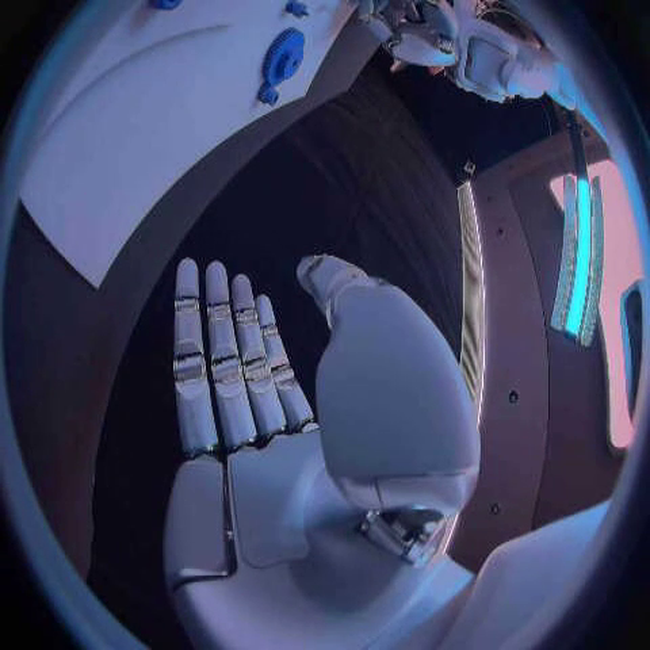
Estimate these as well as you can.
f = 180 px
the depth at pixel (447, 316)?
About 52.7 inches from the camera.
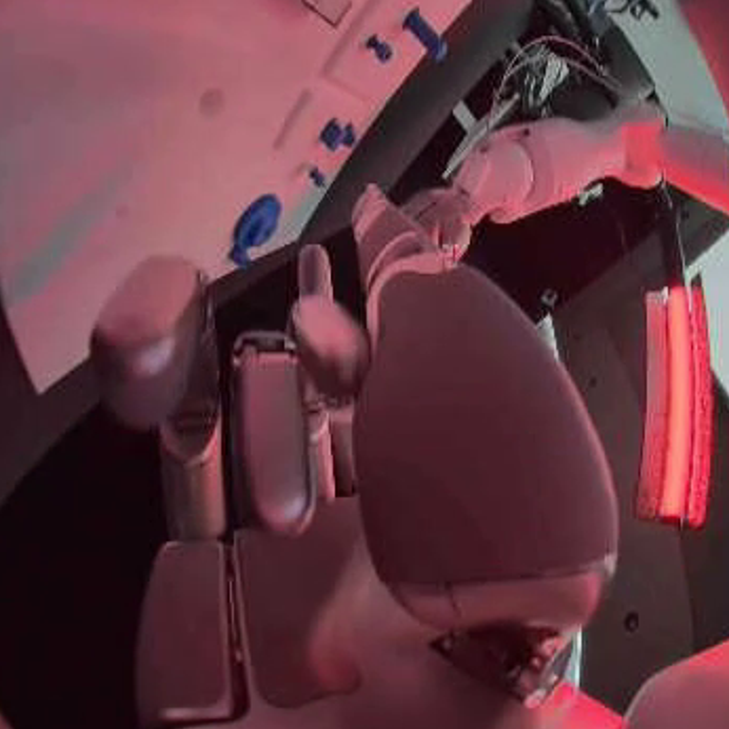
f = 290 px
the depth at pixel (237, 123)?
About 6.3 inches from the camera.
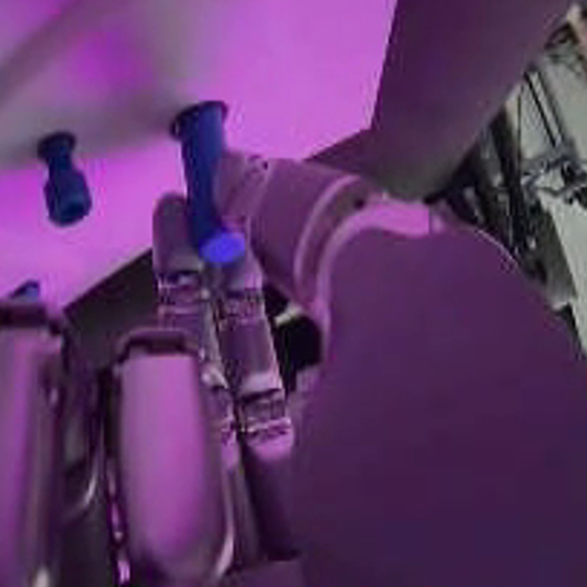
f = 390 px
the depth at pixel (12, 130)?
About 3.6 inches from the camera.
